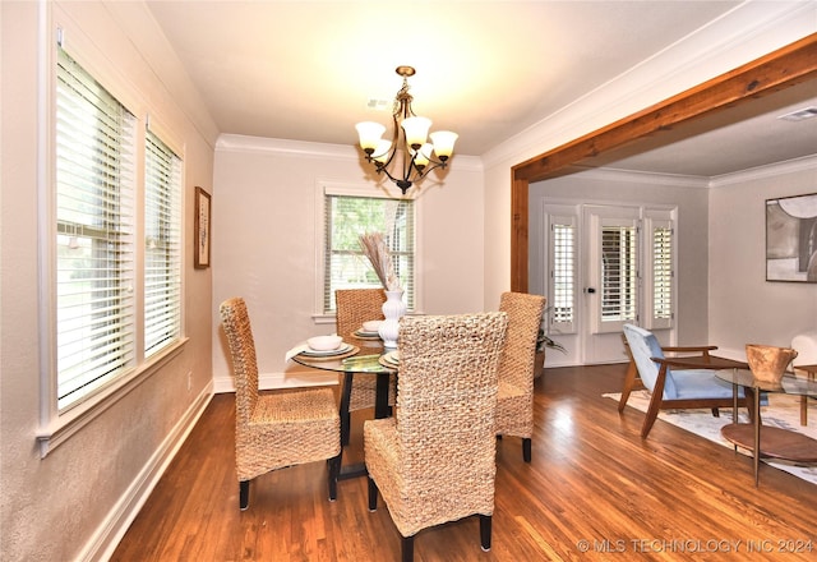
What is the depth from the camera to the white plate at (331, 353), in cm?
237.1
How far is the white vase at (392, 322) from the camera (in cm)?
250.8
